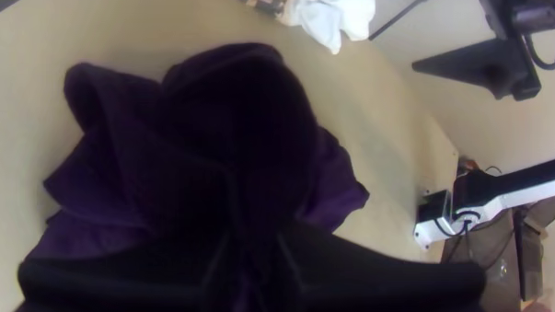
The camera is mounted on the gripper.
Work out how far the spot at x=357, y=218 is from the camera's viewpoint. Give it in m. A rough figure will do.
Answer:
0.43 metres
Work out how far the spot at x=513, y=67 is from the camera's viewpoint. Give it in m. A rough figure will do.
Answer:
0.18 metres
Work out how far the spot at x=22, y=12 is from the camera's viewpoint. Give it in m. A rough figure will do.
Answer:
0.26 metres
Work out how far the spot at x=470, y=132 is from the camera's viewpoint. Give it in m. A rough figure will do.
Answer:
1.35 metres
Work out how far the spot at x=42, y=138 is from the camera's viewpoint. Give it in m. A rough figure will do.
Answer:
0.24 metres
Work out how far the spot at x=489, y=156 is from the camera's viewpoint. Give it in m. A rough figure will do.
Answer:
1.40 metres
